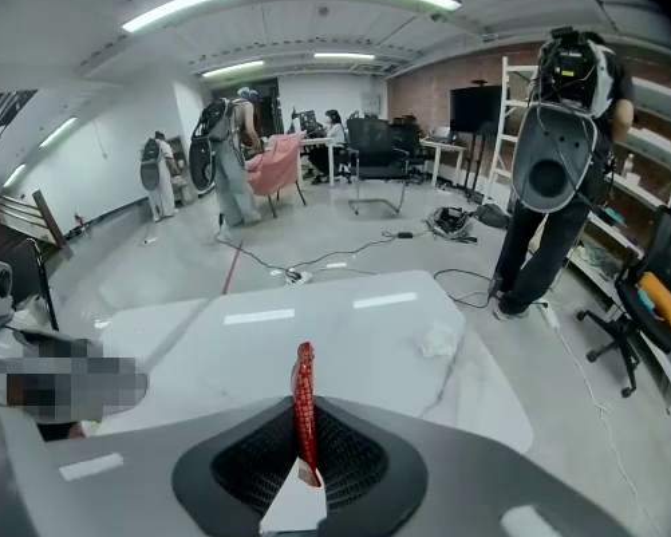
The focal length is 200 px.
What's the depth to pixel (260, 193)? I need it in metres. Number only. 2.07
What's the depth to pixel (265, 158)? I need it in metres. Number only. 2.30
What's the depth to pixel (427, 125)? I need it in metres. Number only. 3.88
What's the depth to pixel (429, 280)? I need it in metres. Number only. 0.54
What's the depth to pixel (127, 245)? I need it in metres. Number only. 1.93
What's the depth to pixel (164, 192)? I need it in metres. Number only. 2.49
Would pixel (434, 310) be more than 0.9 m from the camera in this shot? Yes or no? No.
